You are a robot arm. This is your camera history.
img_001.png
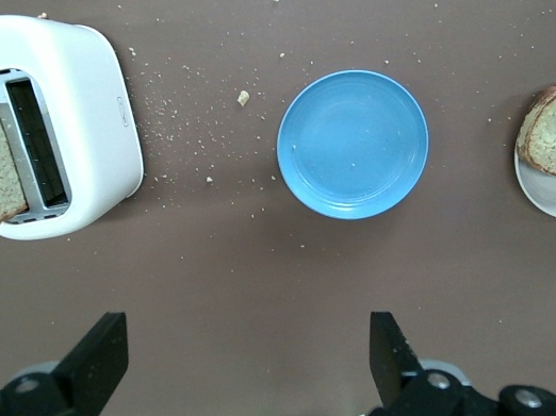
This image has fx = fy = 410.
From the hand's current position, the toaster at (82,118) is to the left.
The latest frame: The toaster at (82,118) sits 40.8 cm from the camera.
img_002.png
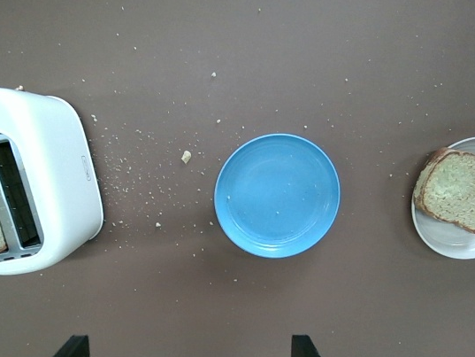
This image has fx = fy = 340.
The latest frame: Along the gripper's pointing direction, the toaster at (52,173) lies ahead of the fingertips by 25.2 cm.
